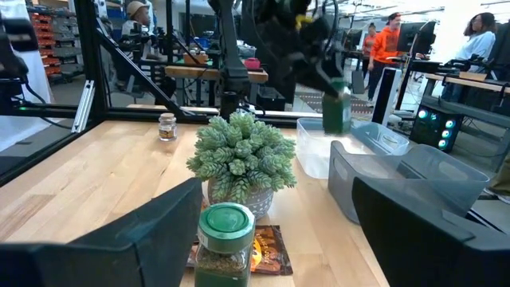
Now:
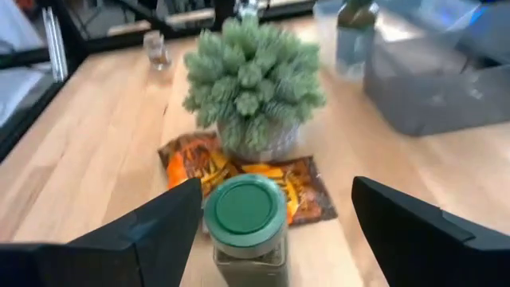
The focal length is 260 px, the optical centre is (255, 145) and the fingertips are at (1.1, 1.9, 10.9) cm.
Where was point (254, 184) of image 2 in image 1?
[235, 208]
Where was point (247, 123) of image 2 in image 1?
[234, 183]
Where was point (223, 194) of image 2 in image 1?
[213, 210]
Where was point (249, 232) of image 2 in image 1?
[228, 231]
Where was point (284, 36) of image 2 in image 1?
[271, 129]
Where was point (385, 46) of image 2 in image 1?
[346, 156]
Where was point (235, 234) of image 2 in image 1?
[218, 231]
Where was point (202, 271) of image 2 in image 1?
out of view
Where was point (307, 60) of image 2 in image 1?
[286, 148]
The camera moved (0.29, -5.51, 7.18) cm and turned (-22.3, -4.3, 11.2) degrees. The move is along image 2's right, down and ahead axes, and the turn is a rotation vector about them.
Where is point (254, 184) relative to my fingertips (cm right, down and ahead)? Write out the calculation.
Match in image 1: (235, 208)
Lens distortion: small
Corrected for the turn = (235, 208) rotated by (22.3, 4.3, -11.2) degrees = (257, 107)
Parallax in y = 107 - 184 = -77 px
Pixels from centre = 107 - 145 = -38 px
Depth = (focal length * move down - pixels from centre * move ahead) / parallax = (260 * (-5.51) - (-38) * 7.18) / (-77) = (-1432.6 - (-272.84)) / (-77) = -1159.76 / (-77) = 15.1 cm
Right of the camera = (x - centre x) * depth / focal length = (254 - 255) * 15.1 / 260 = -0.1 cm
Down from the camera = (y - centre y) * depth / focal length = (184 - 145) * 15.1 / 260 = 2.3 cm
From the fingertips = (right, down, depth) - fingertips = (-0.1, 2.3, 15.1) - (1.1, 1.9, 10.9) = (-1.2, 0.4, 4.2) cm
If I closed now, would that point be between the fingertips? no
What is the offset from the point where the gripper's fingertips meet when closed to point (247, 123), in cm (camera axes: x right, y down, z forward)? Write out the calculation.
Match in image 1: (234, 183)
Lens distortion: small
Corrected for the turn = (234, 183) rotated by (22.3, 4.3, -11.2) degrees = (251, 82)
Parallax in y = 82 - 123 = -41 px
Pixels from centre = 82 - 145 = -63 px
Depth = (focal length * move down - pixels from centre * move ahead) / parallax = (260 * (-5.51) - (-63) * 7.18) / (-41) = (-1432.6 - (-452.34)) / (-41) = -980.26 / (-41) = 23.9 cm
Right of the camera = (x - centre x) * depth / focal length = (247 - 255) * 23.9 / 260 = -0.7 cm
Down from the camera = (y - centre y) * depth / focal length = (123 - 145) * 23.9 / 260 = -2.0 cm
From the fingertips = (right, down, depth) - fingertips = (-0.7, -2.0, 23.9) - (1.1, 1.9, 10.9) = (-1.8, -3.9, 13.0) cm
If I closed now, would that point be between the fingertips? no
